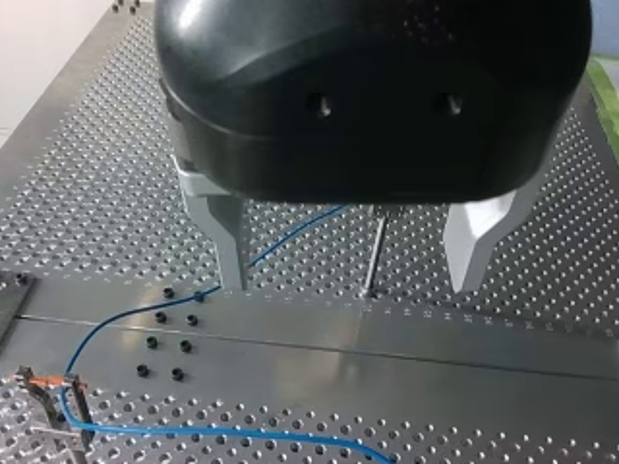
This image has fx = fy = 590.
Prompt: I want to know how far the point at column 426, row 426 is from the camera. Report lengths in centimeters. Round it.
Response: 49

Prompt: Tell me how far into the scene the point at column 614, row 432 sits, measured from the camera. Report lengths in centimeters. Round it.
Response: 50

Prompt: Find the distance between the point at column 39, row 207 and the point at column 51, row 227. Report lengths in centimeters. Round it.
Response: 4

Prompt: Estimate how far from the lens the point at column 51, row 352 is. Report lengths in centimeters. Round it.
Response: 52

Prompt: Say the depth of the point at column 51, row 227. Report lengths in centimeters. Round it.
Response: 63

